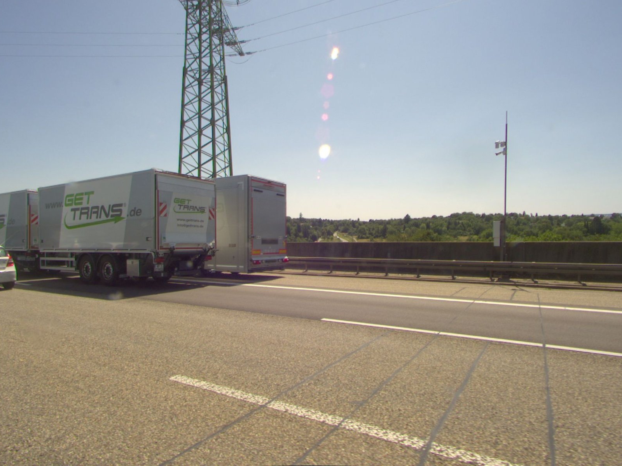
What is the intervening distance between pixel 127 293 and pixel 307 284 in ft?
19.4

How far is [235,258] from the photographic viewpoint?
15127 mm

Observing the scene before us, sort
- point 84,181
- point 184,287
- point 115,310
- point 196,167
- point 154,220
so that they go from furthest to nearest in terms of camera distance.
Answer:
point 196,167 → point 84,181 → point 184,287 → point 154,220 → point 115,310

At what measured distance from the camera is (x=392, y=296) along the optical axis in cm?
1111

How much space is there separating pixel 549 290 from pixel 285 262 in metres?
9.47

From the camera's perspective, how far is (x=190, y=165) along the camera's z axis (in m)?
54.9

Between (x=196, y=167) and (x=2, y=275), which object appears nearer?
(x=2, y=275)

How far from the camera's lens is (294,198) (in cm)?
1673

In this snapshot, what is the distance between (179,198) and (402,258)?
958 centimetres

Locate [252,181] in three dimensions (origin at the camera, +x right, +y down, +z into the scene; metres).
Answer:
(-2.29, -1.93, 14.82)

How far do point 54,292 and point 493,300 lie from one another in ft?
41.5

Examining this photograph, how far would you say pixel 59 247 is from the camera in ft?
47.9

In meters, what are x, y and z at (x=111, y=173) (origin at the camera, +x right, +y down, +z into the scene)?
(-6.85, -1.96, 13.05)

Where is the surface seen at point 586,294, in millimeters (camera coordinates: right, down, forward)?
(8091, 1730, 11253)

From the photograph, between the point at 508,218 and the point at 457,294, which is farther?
the point at 508,218

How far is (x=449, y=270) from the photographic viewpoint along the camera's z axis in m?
15.6

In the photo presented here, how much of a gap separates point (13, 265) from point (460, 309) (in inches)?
533

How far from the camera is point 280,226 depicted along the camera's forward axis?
1570cm

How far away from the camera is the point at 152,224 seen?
11759 millimetres

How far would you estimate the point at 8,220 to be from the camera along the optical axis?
1694cm

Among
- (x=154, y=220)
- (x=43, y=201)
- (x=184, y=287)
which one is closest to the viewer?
(x=154, y=220)

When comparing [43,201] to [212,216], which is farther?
[43,201]

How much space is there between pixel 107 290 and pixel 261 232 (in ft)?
18.2
